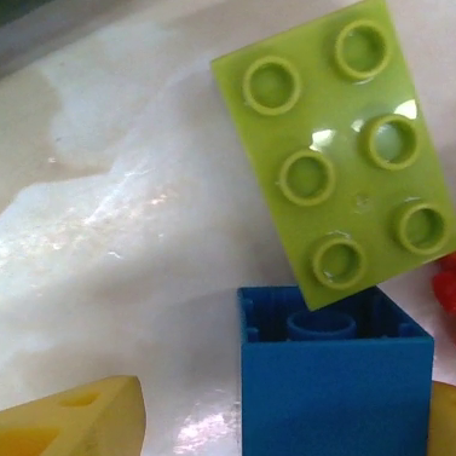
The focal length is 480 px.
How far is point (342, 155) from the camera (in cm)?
8.3
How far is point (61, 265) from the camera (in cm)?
10.1
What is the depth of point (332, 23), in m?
0.08
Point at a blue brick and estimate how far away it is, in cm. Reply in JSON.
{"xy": [334, 444], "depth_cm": 7.9}
